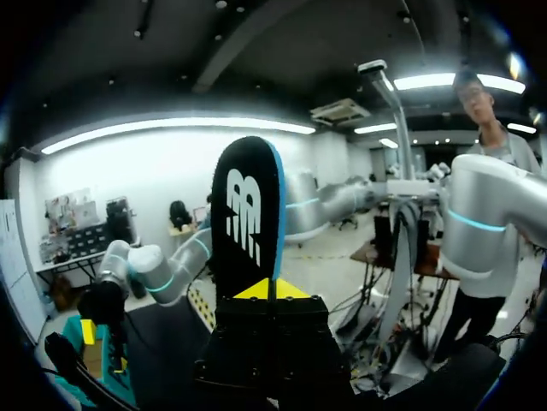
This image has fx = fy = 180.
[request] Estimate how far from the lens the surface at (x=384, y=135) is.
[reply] 453.6 cm
